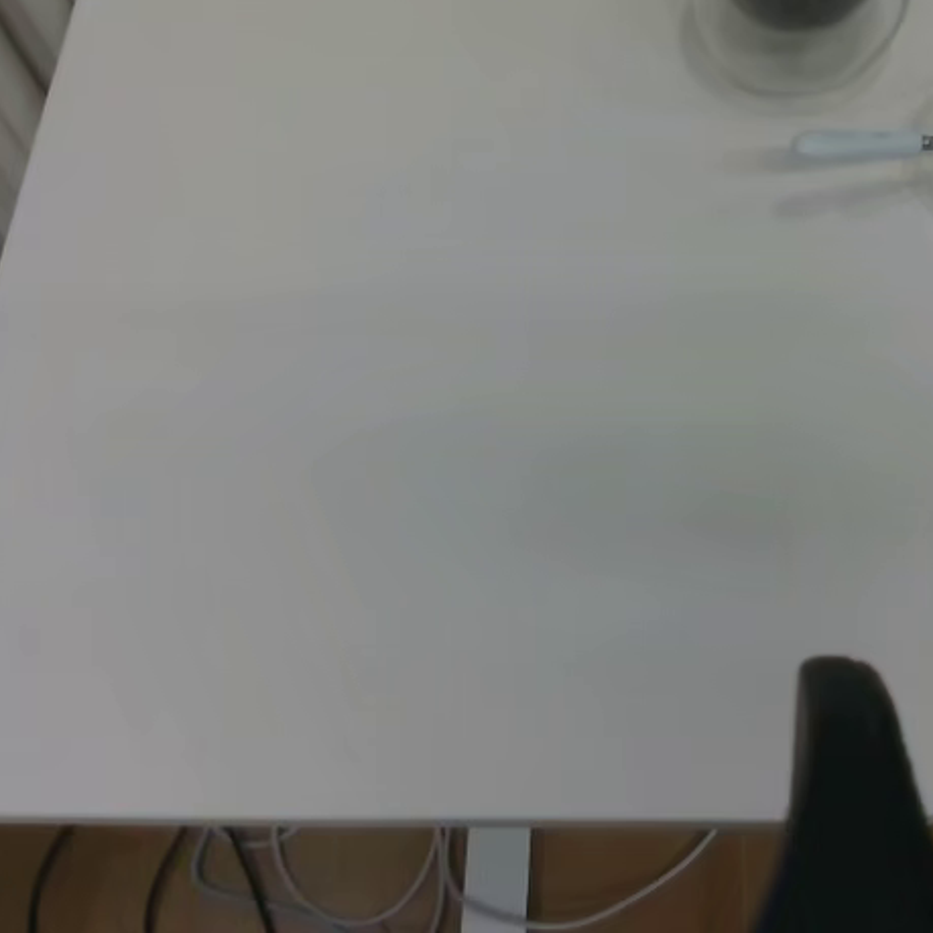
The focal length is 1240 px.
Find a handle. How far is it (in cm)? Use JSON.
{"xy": [822, 145], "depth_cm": 56.4}
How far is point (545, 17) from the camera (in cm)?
61.1
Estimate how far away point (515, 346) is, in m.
0.532
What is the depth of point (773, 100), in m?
0.583
